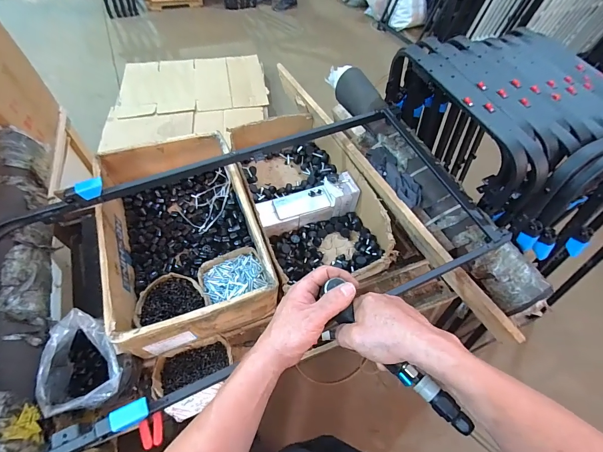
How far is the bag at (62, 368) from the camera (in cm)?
65.2
